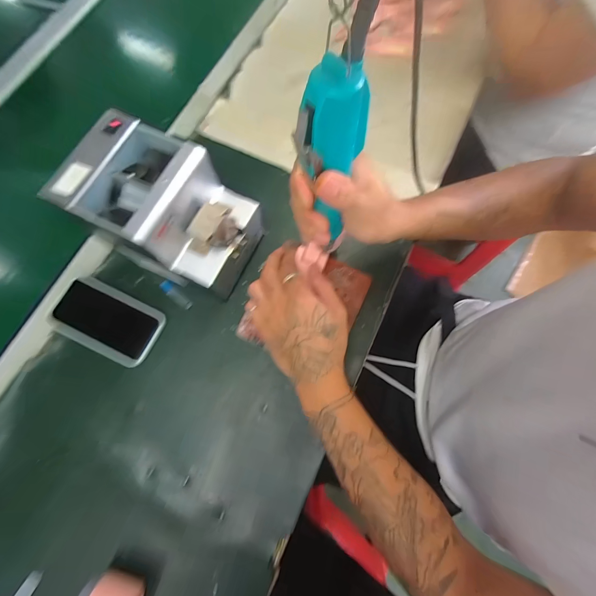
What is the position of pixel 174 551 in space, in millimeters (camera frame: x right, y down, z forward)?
(-145, 297, 335)

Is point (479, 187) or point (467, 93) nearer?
point (479, 187)

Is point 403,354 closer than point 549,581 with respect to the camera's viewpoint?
No

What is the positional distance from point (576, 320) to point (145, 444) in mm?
486

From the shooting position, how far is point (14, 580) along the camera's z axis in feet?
1.06

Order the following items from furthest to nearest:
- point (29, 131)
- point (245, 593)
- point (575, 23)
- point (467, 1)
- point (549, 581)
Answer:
point (29, 131)
point (467, 1)
point (575, 23)
point (245, 593)
point (549, 581)

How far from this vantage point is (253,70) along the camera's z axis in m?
0.50

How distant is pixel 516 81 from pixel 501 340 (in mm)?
489

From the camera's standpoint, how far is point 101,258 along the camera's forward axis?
0.43m

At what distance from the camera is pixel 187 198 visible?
33.2 cm

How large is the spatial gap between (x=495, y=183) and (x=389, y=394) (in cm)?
35.4

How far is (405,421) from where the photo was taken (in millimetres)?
484

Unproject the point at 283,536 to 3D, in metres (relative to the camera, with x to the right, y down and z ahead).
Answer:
(-0.018, 0.283, 0.340)

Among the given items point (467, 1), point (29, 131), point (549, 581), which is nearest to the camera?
point (549, 581)

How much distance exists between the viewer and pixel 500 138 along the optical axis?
584 mm

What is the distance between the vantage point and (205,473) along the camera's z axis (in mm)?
356

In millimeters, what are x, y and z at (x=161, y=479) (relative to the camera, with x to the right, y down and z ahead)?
(-170, 225, 355)

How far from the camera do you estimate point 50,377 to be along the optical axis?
38.3cm

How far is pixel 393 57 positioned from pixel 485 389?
57.2 cm

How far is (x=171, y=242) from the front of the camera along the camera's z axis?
34.2 cm

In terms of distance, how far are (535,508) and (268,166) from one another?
513 millimetres

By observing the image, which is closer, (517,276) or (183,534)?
(183,534)

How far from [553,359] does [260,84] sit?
1.891 feet
